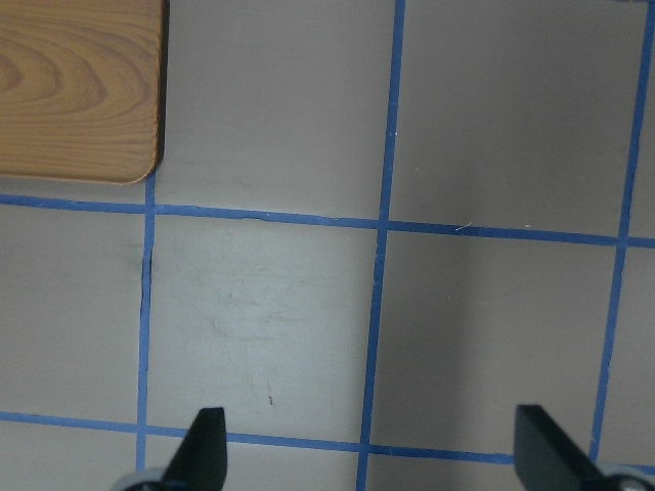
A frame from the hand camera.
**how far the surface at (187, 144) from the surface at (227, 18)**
13 centimeters.

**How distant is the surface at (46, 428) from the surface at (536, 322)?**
54 centimeters.

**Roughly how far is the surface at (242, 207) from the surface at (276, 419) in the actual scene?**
23 centimeters.

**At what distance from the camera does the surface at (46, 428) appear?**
52 centimeters.

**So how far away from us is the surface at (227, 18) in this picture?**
47 centimeters.

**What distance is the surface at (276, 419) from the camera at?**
51 centimeters.

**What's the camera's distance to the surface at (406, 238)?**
48 centimeters.

